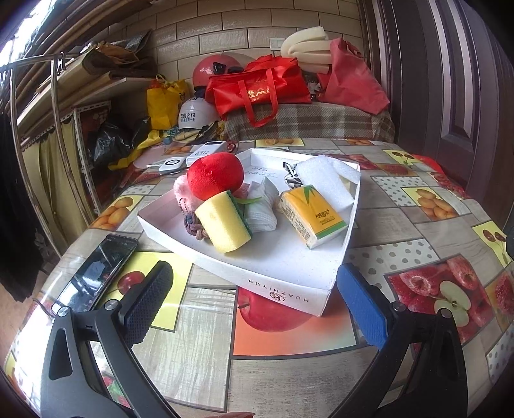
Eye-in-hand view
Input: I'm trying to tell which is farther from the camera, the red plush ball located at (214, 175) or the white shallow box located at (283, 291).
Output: The red plush ball.
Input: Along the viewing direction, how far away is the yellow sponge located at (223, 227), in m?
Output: About 0.197 meters.
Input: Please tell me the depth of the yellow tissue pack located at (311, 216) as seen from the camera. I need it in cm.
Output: About 21.3 centimeters.
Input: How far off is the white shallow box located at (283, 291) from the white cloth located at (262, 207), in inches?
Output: About 4.7 inches.
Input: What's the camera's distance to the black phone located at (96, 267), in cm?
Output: About 19.0 centimeters.
